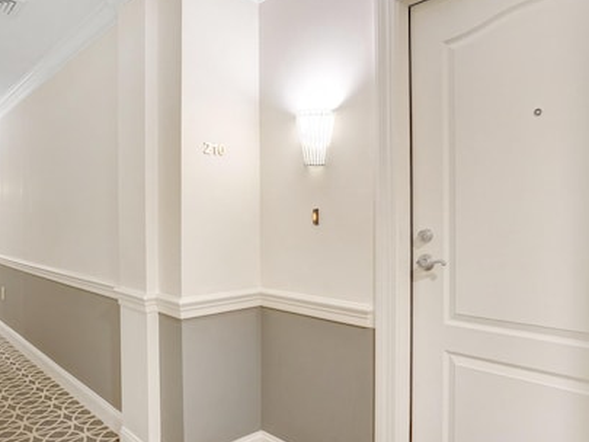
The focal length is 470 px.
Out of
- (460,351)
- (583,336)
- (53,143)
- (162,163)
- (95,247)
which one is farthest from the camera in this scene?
(53,143)

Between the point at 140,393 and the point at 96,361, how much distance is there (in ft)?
2.42

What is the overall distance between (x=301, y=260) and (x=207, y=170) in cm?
64

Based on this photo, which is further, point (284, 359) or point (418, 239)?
point (284, 359)

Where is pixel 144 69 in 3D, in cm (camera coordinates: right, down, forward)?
(-76, -77, 236)

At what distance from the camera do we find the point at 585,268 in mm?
1565

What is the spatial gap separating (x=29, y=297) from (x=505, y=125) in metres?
4.06

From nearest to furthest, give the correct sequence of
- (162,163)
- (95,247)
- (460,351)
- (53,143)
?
(460,351) < (162,163) < (95,247) < (53,143)

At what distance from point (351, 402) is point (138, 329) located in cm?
113

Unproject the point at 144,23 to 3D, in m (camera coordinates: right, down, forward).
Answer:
(-0.77, -1.00, 2.37)

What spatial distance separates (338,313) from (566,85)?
1217 mm

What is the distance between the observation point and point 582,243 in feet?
5.15

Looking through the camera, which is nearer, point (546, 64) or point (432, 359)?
point (546, 64)

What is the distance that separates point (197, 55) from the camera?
7.43 ft

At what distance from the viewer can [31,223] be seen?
4.09m

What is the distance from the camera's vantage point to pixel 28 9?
2744 mm

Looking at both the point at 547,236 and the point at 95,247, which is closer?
the point at 547,236

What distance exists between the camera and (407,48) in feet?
6.43

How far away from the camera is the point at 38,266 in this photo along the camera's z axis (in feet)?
12.6

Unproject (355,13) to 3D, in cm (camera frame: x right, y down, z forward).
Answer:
(26, -89, 206)

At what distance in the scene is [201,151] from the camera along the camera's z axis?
7.50ft

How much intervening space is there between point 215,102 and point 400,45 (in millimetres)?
918

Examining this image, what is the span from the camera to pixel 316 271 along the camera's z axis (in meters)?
2.24
